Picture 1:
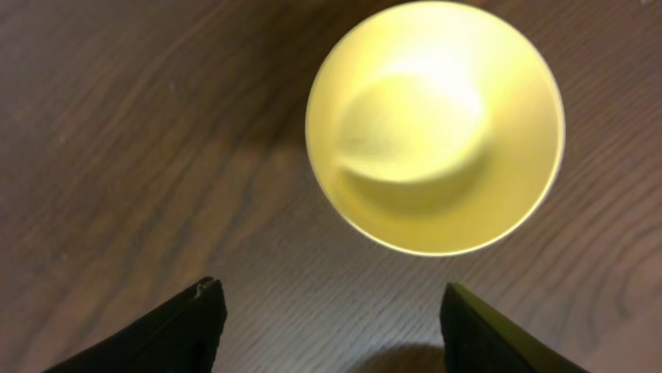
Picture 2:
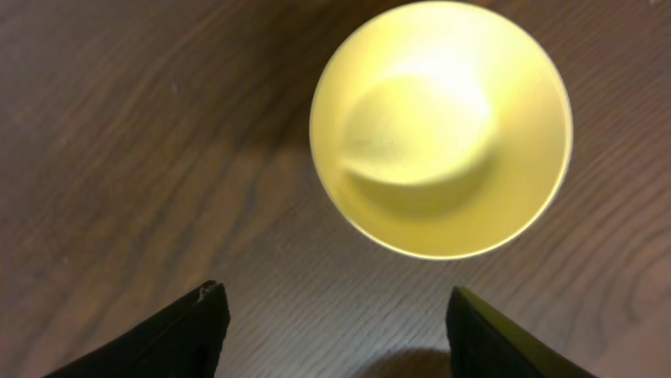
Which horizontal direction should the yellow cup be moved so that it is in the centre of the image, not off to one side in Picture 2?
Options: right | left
left
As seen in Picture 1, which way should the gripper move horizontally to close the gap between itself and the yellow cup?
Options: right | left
right
